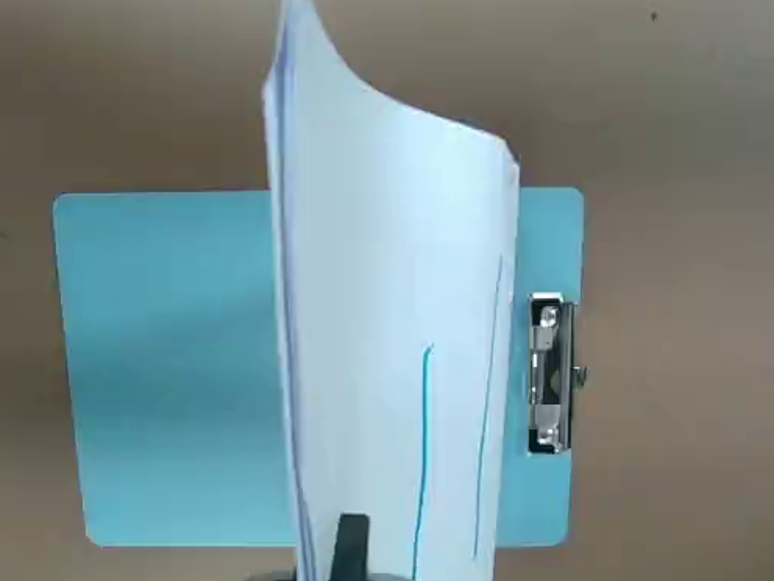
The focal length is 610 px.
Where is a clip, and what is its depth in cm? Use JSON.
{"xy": [546, 377], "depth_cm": 36.5}
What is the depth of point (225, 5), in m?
0.334
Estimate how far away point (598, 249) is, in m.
0.355
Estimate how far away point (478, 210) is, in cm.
29.9
